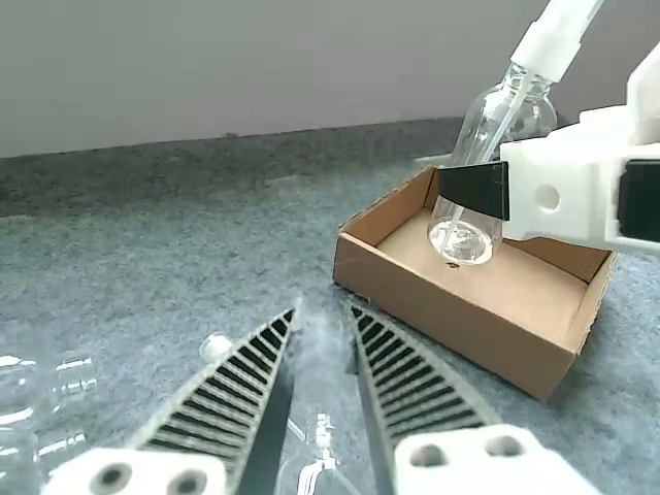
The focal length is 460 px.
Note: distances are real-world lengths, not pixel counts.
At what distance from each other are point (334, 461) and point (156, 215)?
0.232 meters

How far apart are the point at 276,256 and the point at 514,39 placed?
459mm

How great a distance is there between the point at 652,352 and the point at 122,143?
461 millimetres

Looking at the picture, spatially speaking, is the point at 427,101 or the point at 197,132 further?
the point at 427,101

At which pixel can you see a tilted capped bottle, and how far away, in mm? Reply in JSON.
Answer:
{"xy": [495, 119], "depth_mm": 228}

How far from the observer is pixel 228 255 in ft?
1.095

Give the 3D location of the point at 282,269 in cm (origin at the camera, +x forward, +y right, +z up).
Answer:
(32.9, -3.4, -1.7)

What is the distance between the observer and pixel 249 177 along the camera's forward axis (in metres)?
0.426

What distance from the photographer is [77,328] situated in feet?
0.864

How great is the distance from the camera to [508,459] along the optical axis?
0.242ft

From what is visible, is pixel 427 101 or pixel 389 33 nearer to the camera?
pixel 389 33

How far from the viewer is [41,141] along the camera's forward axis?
0.403m

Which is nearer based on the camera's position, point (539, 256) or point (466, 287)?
point (466, 287)

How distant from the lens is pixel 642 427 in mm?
261

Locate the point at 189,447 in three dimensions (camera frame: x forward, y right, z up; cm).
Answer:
(8.4, -2.5, -3.6)

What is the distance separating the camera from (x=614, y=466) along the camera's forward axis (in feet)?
0.782

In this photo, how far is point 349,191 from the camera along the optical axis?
1.419ft

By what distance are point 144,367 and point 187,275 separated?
0.076 metres
